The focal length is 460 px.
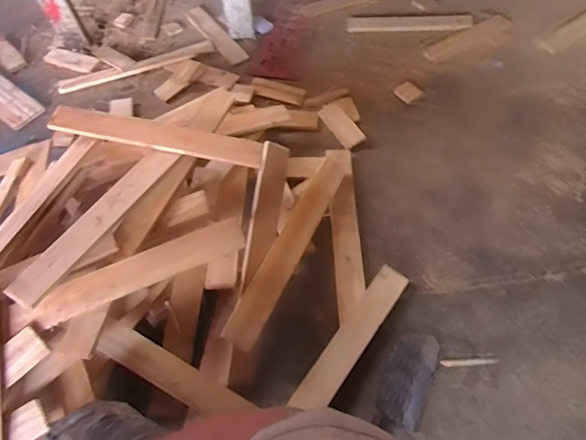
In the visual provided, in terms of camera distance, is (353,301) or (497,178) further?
(497,178)

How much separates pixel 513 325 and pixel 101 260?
0.857 metres

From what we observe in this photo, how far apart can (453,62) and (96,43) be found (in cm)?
122.5

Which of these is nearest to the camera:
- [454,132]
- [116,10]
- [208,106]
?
[208,106]

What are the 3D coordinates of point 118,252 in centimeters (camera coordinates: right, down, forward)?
(-35.5, 6.6, 93.3)

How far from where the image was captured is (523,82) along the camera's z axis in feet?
4.359

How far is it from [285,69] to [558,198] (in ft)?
2.835

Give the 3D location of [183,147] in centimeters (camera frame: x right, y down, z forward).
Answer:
(-25.3, -16.6, 106.2)

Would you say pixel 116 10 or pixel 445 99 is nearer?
pixel 445 99

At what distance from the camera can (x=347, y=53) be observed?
4.793 ft

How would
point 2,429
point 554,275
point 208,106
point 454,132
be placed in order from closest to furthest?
point 2,429 < point 554,275 < point 208,106 < point 454,132

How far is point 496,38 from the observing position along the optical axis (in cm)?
142.0

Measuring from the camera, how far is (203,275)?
990 millimetres

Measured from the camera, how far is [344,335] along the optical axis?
937 mm

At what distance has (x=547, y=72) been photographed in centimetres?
134.3

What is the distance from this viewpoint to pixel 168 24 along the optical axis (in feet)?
5.384

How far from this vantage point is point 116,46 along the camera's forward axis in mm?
1622

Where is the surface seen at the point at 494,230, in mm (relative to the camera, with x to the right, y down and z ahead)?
(473, 26, 1079)

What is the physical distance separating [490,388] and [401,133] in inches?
27.09

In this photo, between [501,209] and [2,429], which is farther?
[501,209]

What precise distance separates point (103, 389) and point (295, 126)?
30.60 inches

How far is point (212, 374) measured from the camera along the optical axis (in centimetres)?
93.3

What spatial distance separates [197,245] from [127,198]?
211 mm
